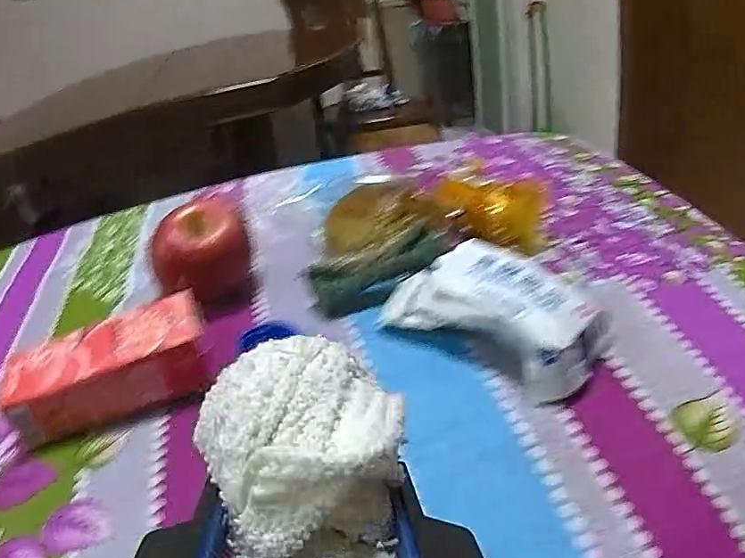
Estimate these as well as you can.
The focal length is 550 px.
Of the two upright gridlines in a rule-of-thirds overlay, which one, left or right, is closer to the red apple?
left

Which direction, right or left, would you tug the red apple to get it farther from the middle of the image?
left

